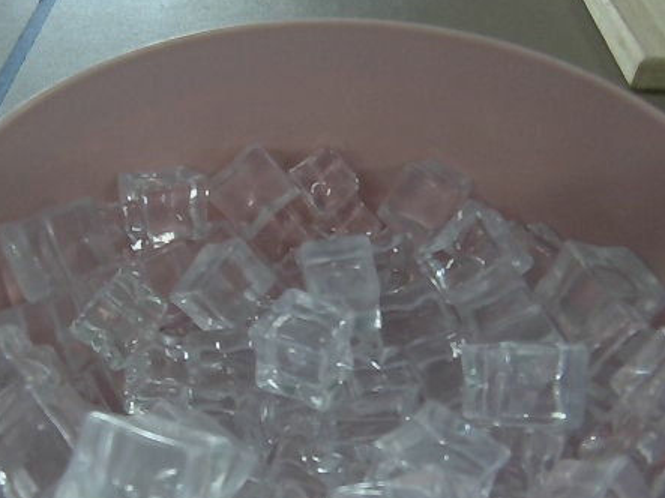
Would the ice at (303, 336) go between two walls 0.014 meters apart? No
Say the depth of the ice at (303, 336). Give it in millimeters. Approximately 191 millimeters
